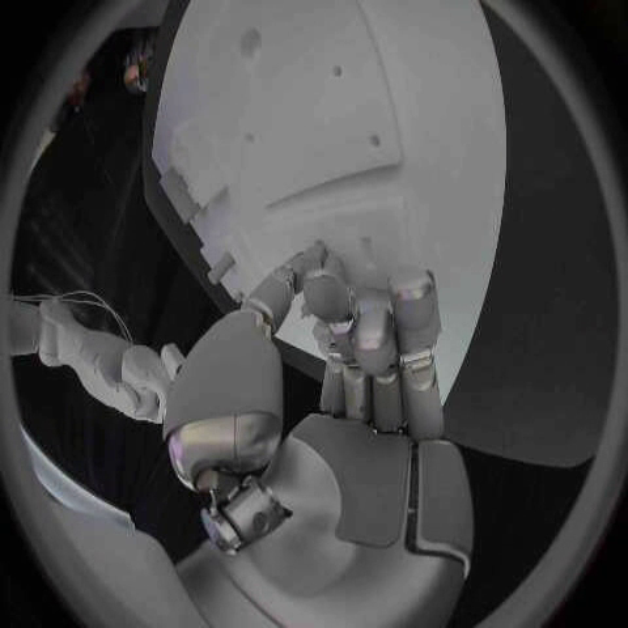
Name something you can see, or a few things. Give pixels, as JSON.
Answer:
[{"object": "board", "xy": [381, 119]}]

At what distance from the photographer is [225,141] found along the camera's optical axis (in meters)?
0.105

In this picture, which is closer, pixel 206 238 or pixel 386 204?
pixel 386 204

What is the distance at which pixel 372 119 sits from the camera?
5.8 centimetres

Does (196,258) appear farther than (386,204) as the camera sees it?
Yes

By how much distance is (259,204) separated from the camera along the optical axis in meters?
0.140

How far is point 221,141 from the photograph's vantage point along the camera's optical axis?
0.106 metres

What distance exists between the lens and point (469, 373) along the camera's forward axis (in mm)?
138

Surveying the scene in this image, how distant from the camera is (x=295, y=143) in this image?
8.2 centimetres

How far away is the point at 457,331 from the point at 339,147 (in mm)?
134

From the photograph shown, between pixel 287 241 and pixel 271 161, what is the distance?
2.13 inches

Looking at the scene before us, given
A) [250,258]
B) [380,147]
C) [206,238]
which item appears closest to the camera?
[380,147]

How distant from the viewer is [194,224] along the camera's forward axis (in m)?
0.242

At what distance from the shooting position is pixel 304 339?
0.305m

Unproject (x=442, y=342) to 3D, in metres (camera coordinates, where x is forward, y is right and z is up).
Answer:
(0.131, 0.109, -0.019)

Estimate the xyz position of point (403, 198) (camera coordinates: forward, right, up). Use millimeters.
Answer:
(78, 45, 48)

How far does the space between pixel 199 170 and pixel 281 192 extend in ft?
0.359

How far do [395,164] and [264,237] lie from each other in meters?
0.128
